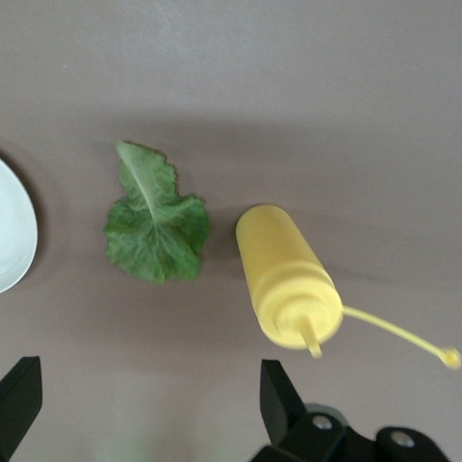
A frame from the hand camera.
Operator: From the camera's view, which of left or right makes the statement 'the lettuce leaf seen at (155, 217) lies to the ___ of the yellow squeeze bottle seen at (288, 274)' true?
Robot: left
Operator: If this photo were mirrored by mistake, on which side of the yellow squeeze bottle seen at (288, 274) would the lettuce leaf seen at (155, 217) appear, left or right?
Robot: right
